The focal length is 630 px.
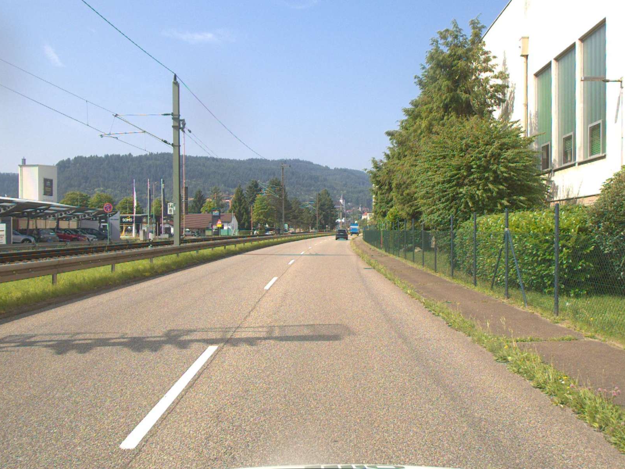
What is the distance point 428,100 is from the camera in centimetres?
2951

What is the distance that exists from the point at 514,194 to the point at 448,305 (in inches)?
366

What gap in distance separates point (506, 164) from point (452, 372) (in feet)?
45.1

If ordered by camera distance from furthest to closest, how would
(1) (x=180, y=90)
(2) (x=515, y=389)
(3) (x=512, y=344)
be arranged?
(1) (x=180, y=90) > (3) (x=512, y=344) > (2) (x=515, y=389)

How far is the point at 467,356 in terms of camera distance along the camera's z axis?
784 centimetres

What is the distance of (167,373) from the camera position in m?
6.75

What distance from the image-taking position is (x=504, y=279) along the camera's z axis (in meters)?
15.1

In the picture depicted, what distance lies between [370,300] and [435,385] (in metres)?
7.40

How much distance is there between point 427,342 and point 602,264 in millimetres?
6228

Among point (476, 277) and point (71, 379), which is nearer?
point (71, 379)

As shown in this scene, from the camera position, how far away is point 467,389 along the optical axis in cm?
625

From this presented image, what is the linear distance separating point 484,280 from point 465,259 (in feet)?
5.67

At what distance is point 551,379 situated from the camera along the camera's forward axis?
20.6 ft

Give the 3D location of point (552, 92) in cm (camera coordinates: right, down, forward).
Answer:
(892, -502, 2335)

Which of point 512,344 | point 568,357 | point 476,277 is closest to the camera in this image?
point 568,357

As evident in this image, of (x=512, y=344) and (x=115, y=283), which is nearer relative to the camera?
(x=512, y=344)

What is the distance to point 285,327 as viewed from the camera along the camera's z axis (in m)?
9.96

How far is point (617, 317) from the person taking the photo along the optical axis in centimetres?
928

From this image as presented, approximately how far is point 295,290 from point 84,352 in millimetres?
8317

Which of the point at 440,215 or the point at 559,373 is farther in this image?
the point at 440,215

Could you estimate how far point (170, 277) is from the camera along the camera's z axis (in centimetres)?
1920

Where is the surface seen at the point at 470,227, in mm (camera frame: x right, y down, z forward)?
(4529, -190, 17951)

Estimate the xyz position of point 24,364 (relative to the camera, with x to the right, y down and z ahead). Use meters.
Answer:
(-3.23, 1.38, 7.11)
